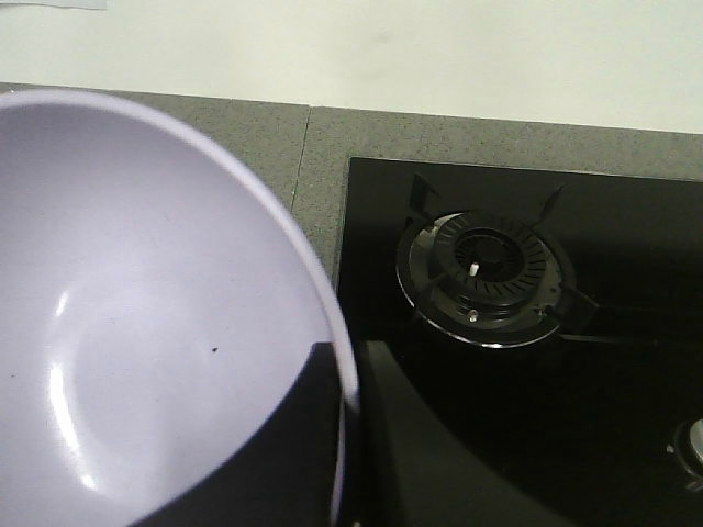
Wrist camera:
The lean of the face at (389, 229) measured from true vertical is 89 degrees.
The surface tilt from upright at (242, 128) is 90 degrees.
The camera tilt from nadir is 37 degrees.
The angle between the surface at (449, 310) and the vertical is 70 degrees.
